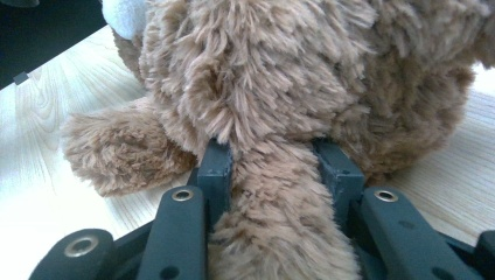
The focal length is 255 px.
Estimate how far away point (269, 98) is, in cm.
7.7
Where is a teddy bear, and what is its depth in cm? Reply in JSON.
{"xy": [280, 222], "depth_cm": 6.7}
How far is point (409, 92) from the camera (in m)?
0.083
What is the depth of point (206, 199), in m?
0.071
